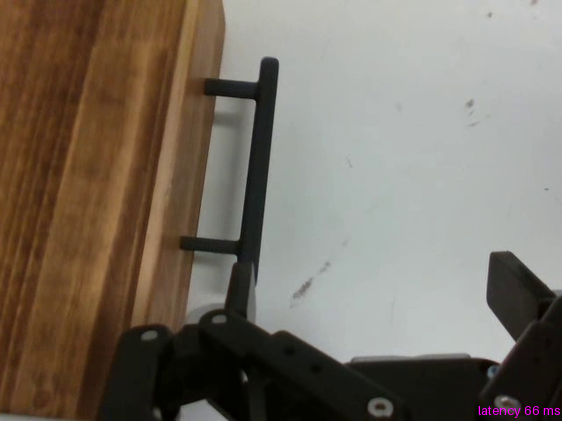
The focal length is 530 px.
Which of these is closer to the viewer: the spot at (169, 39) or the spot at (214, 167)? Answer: The spot at (169, 39).
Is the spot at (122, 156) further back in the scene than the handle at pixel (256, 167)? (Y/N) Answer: N.
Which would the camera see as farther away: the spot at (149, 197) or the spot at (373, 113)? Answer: The spot at (373, 113).
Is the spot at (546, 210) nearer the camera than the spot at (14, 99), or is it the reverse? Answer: The spot at (14, 99).
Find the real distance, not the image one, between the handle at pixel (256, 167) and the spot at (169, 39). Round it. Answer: 0.10 metres.
